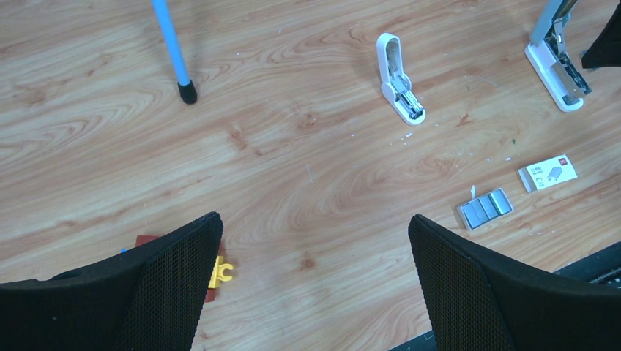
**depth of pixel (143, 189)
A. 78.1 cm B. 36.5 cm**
B. 36.5 cm

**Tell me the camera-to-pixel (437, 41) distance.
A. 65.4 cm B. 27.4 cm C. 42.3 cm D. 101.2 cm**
C. 42.3 cm

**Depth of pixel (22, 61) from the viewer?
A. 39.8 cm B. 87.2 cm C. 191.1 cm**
A. 39.8 cm

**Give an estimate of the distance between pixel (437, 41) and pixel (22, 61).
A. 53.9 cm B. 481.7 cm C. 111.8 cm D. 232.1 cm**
A. 53.9 cm

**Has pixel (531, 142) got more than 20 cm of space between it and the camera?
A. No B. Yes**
B. Yes

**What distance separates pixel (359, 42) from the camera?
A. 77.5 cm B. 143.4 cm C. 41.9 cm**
C. 41.9 cm

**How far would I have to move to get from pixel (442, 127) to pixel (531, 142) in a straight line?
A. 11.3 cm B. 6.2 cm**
A. 11.3 cm

